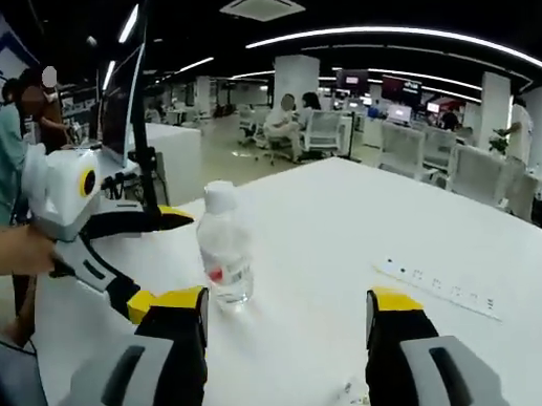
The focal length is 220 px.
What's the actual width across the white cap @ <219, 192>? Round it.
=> Around 3 centimetres.
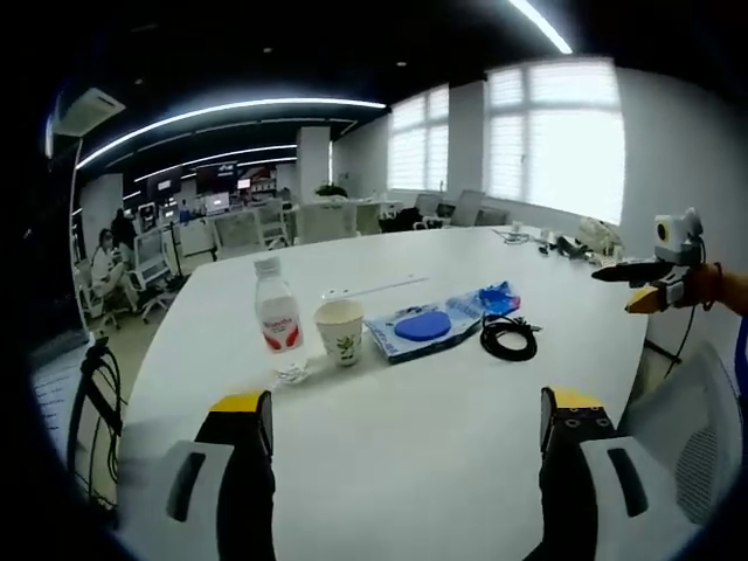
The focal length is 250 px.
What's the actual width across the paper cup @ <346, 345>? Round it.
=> Around 6 centimetres.
